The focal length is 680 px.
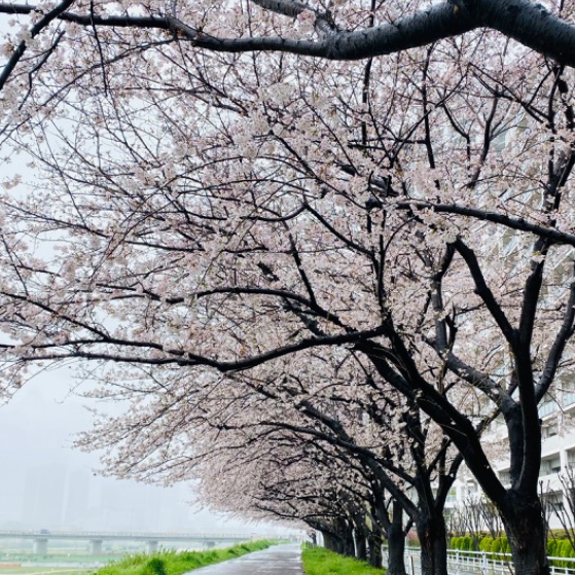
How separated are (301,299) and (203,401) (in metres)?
4.53

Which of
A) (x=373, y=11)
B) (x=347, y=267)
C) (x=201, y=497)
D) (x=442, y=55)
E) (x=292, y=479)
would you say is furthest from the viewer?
(x=201, y=497)

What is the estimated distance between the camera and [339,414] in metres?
19.4

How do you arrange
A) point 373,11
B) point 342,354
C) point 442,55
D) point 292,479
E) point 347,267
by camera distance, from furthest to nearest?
point 292,479, point 342,354, point 347,267, point 442,55, point 373,11

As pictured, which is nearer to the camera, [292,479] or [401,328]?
[401,328]

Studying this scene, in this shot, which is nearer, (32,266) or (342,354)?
(32,266)

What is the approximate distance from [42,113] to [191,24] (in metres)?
1.65

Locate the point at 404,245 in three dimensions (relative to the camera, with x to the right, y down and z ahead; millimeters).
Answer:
(1481, -532, 8558)

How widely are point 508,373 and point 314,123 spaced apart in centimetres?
734

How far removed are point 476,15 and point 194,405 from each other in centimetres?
870

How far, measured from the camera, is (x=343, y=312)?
32.2ft

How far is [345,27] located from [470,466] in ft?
18.5

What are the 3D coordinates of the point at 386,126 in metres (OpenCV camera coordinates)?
(1.08, -1.76, 7.40)

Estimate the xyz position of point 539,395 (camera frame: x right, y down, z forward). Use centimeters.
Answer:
(328, 140, 874)

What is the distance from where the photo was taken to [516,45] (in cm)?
814

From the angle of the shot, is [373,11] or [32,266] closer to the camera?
[373,11]

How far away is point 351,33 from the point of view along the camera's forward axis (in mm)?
3863

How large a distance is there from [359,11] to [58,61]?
9.50 feet

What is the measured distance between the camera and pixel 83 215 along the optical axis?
26.4 feet

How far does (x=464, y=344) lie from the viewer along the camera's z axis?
15.0 m

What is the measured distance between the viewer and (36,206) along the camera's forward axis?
327 inches

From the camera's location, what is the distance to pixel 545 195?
806 centimetres

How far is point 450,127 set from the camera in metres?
10.3
